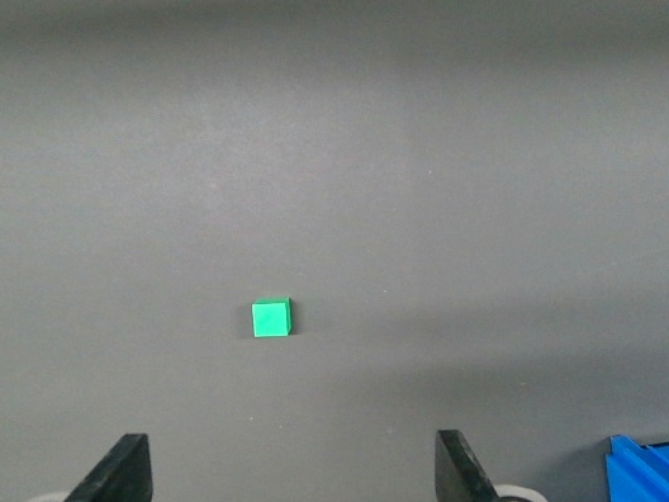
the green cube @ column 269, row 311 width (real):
4.1 cm
